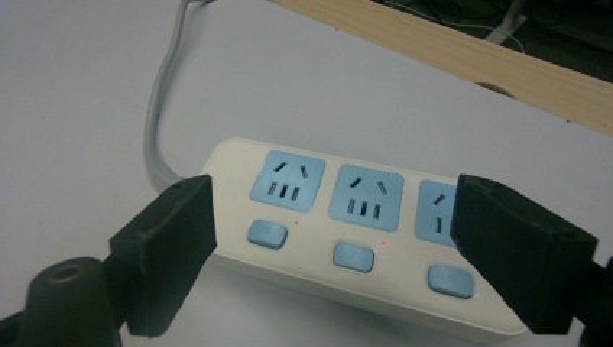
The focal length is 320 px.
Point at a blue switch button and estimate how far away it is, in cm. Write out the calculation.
Location: (354, 256)
Edge pixels: (333, 251), (374, 263)
Span in the image = sqrt((374 - 333)^2 + (263 - 251)^2) = 43 px
Physical span ≈ 1.9 cm
Distance from the camera = focal length * physical span / span in the image = 320 * 1.9 / 43 = 14.1 cm
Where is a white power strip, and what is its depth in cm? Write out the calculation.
Location: (333, 223)
Edge pixels: (348, 304), (387, 168)
Span in the image = sqrt((387 - 348)^2 + (304 - 168)^2) = 141 px
Physical span ≈ 7.1 cm
Distance from the camera = focal length * physical span / span in the image = 320 * 7.1 / 141 = 16.1 cm
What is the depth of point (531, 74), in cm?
26.1
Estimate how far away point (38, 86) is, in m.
0.279
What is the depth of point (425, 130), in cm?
22.1
